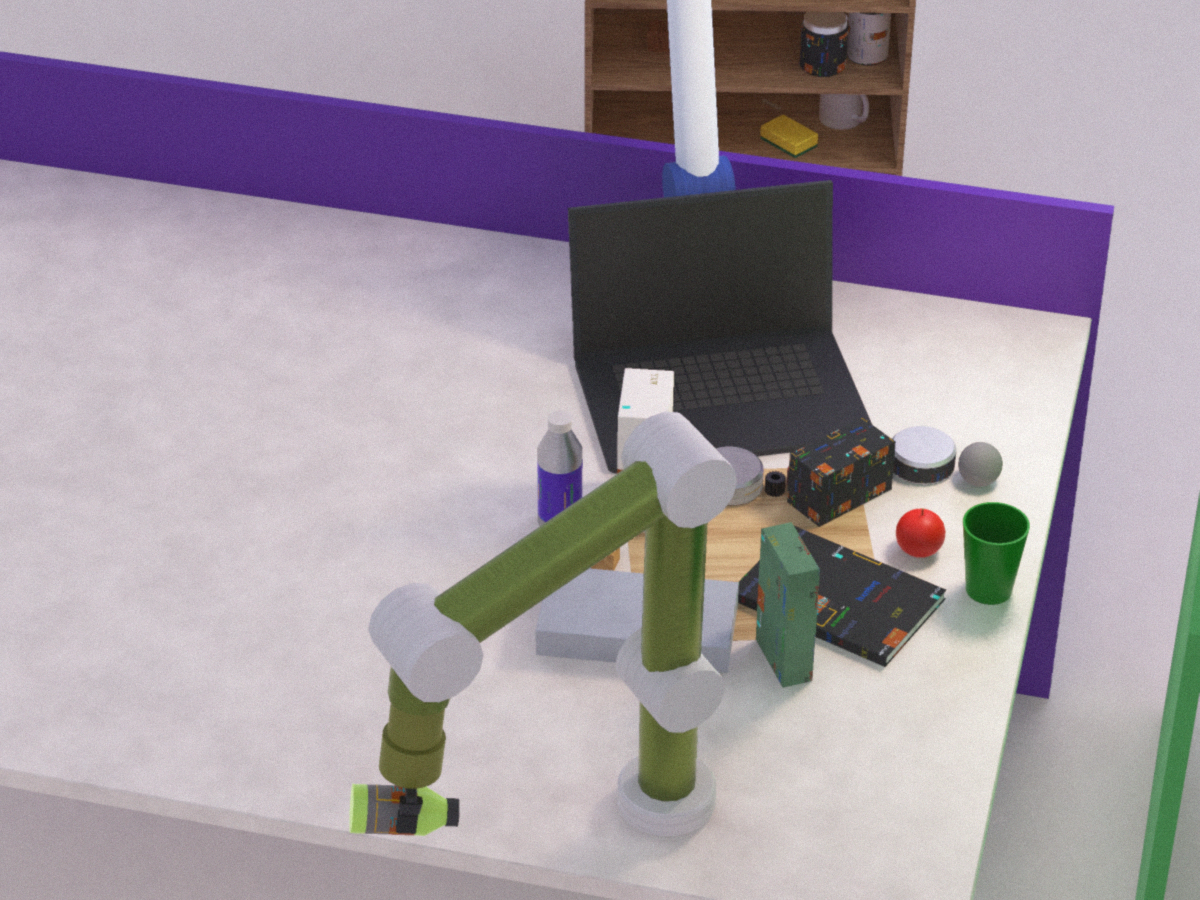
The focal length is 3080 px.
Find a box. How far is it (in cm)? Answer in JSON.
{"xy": [787, 604], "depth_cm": 353.9}
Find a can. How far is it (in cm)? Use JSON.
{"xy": [924, 455], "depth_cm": 391.1}
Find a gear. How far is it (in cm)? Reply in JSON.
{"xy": [775, 483], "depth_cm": 388.6}
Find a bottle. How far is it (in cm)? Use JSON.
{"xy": [558, 467], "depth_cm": 377.2}
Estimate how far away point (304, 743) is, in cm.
354.3
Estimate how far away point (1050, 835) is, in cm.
441.9
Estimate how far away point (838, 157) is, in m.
5.490
